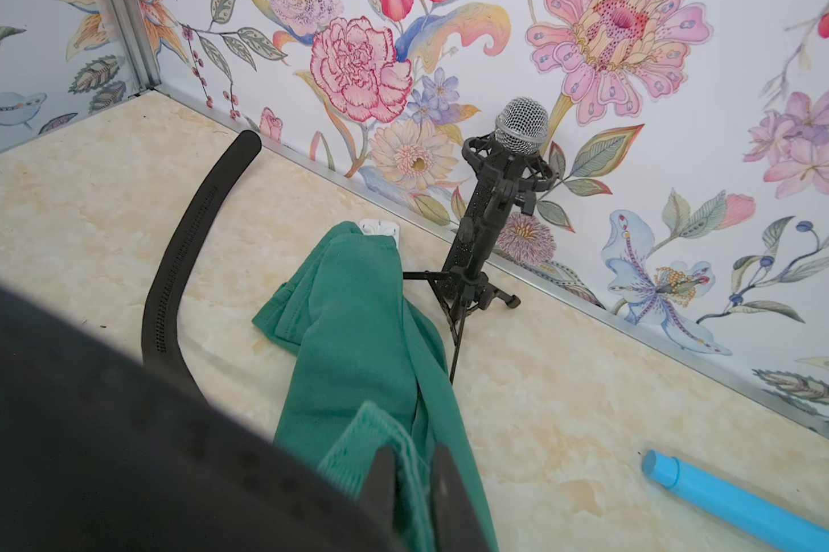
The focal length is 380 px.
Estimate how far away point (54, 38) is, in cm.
58.3
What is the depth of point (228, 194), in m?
0.537
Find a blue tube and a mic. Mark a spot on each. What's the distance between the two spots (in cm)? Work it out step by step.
Blue tube: pixel (795, 523), depth ~ 34.9 cm
Mic: pixel (521, 125), depth ~ 34.6 cm
Gap in the image plane ~ 42.1 cm
Depth gap = 34.9 - 34.6 = 0.3 cm
Straight-line distance = sqrt(gap in the image plane**2 + depth gap**2) = sqrt(42.1**2 + 0.3**2) = 42.1 cm
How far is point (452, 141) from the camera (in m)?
0.502
